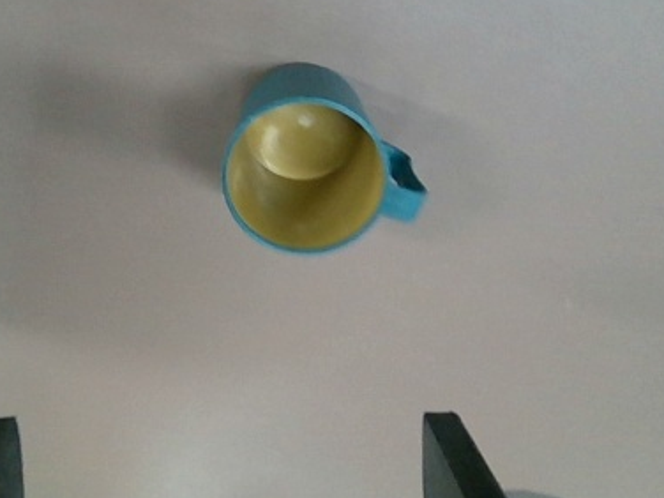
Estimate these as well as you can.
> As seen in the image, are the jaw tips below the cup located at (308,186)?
Yes.
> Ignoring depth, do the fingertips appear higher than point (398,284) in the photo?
No.
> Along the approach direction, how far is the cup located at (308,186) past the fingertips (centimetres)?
The cup located at (308,186) is 25.2 centimetres ahead.
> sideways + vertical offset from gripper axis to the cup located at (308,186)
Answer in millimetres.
Move 38 millimetres right and 26 millimetres up.
